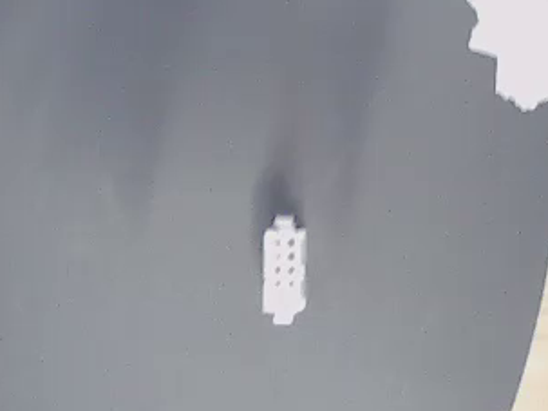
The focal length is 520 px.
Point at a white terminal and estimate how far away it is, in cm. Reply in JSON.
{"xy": [284, 239], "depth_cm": 14.2}
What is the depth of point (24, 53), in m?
0.17
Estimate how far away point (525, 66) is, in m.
0.17
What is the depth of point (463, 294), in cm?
16.4
